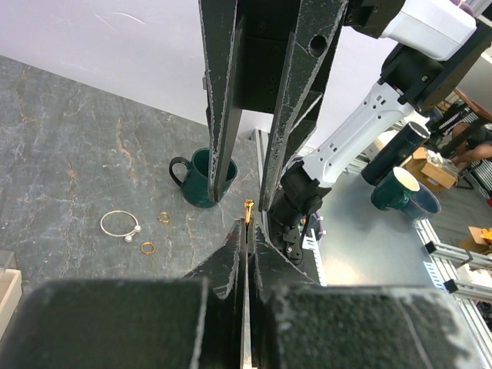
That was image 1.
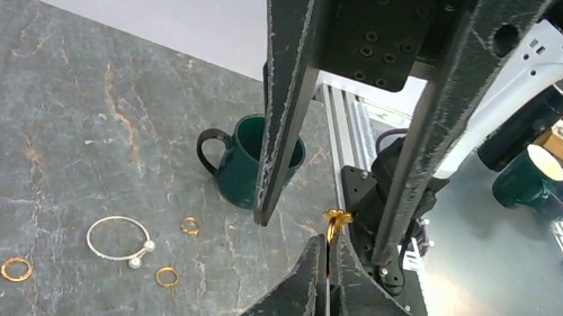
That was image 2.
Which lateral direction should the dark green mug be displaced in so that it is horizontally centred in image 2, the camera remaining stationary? left
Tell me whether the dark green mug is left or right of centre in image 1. right
